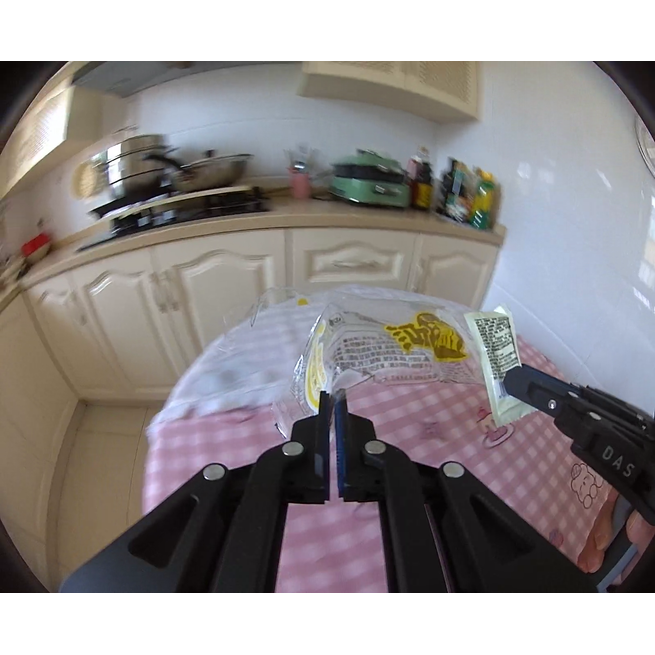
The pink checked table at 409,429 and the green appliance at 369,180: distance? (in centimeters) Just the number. 77
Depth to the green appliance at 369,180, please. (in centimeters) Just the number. 71
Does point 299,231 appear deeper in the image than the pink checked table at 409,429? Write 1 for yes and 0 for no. 1
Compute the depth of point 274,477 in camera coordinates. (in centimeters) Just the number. 6
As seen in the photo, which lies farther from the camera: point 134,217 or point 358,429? point 134,217
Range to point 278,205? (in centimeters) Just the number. 77
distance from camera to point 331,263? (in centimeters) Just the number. 73
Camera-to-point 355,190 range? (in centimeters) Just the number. 75
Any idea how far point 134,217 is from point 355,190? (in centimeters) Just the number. 84
